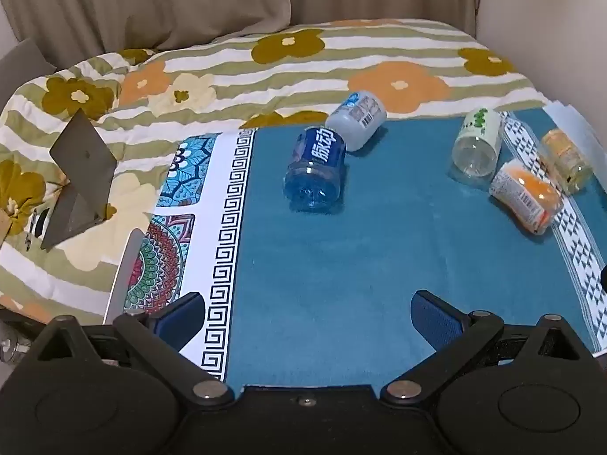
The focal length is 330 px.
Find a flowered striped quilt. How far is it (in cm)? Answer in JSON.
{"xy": [269, 64], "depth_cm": 101.0}
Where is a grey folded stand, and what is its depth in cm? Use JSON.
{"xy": [80, 174], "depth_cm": 61.4}
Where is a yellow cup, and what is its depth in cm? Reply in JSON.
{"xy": [566, 161], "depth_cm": 33.7}
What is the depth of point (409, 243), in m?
0.35
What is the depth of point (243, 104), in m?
0.90
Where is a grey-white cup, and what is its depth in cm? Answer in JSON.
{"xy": [358, 117], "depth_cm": 40.6}
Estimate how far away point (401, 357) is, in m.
0.28
